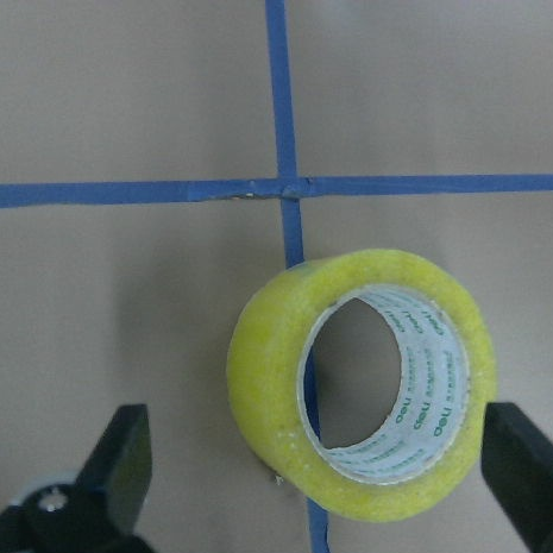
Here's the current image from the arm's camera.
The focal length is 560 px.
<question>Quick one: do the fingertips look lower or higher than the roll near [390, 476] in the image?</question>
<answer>Higher.</answer>
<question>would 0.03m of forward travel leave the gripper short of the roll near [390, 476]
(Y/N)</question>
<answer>Y.</answer>
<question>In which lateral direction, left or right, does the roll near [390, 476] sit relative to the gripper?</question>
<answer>right</answer>
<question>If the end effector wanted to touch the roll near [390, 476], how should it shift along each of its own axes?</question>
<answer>0.035m right; 0.056m down; 0.063m forward.</answer>
